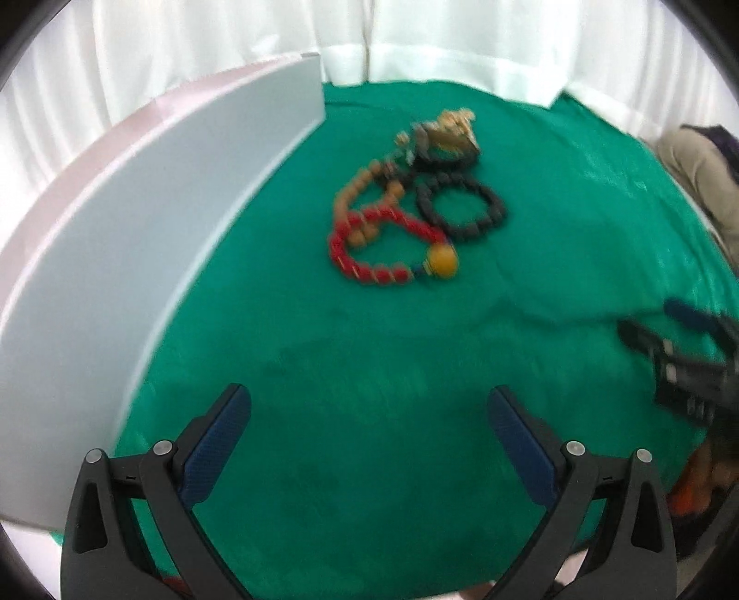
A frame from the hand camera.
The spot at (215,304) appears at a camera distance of 0.165 m.
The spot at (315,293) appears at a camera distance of 0.167 m.
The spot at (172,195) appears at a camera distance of 0.132 m.
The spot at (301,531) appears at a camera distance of 0.096 m.
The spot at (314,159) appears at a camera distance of 0.263 m.
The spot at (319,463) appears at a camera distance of 0.114 m.
